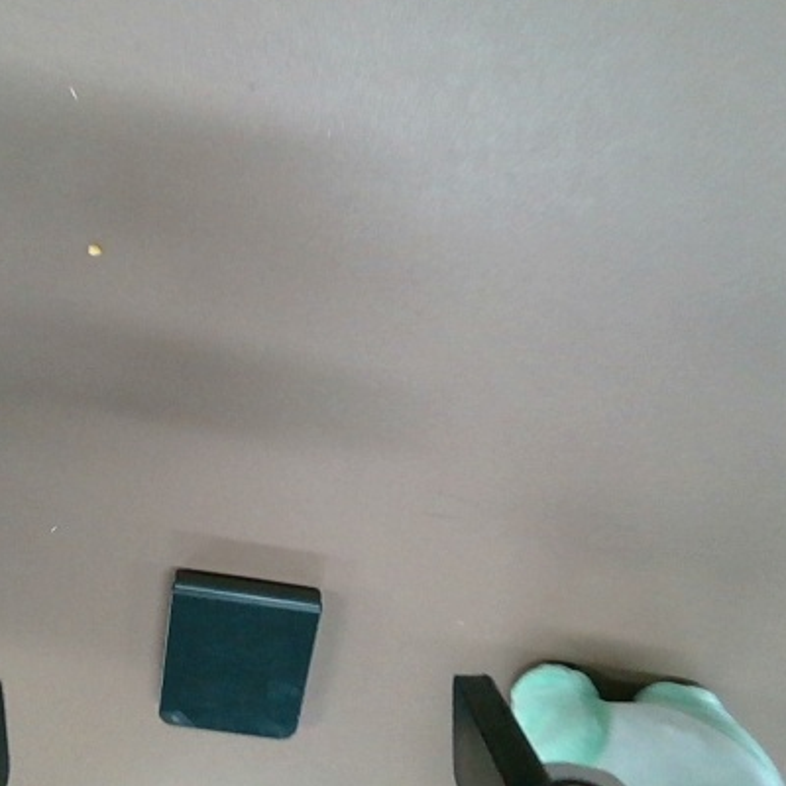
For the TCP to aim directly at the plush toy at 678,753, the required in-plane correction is 17.9 cm right and 9.9 cm down.
